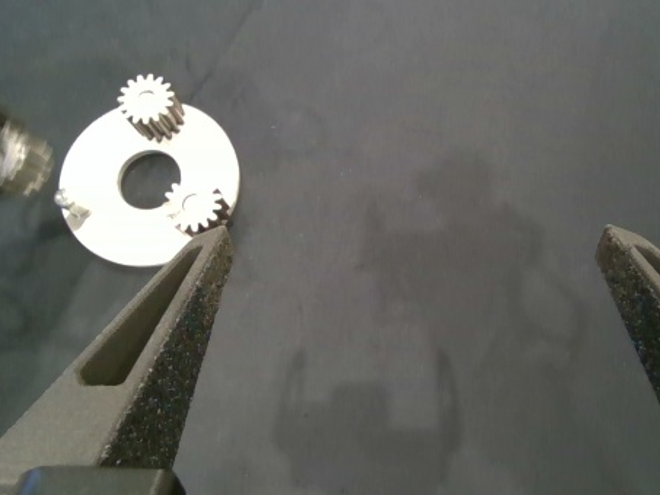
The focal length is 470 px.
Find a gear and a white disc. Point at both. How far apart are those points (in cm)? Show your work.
Gear: at (149, 104), depth ≈ 35.4 cm
White disc: at (133, 235), depth ≈ 36.0 cm
Offset across the image ≈ 10.0 cm
Depth offset = 36.0 - 35.4 = 0.6 cm
Total distance = sqrt(offset across the image^2 + depth offset^2) = sqrt(10.0^2 + 0.6^2) = 10.0 cm
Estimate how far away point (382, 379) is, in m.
0.346
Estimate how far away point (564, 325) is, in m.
0.358
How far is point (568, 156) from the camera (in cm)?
39.0
